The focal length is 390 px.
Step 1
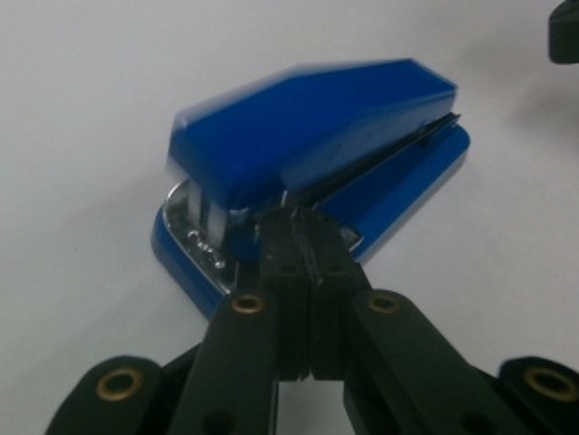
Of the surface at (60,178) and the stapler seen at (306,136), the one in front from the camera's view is the stapler seen at (306,136).
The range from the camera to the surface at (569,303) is 15 centimetres.
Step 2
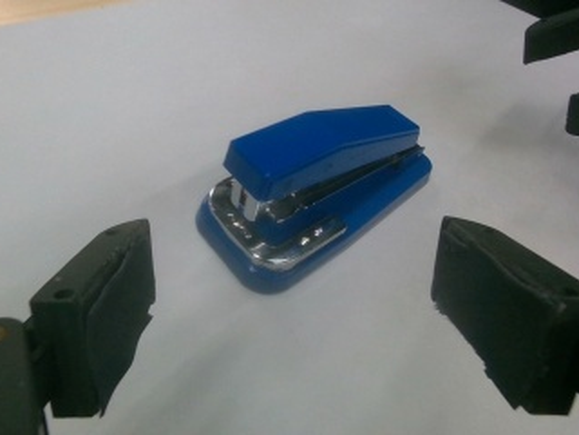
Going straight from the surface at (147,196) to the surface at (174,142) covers 4 centimetres.
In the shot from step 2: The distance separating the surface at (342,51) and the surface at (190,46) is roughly 12 centimetres.
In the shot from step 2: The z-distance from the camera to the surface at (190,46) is 28 centimetres.
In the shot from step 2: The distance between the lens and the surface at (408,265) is 20 centimetres.
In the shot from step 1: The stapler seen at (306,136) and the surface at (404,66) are 7 centimetres apart.
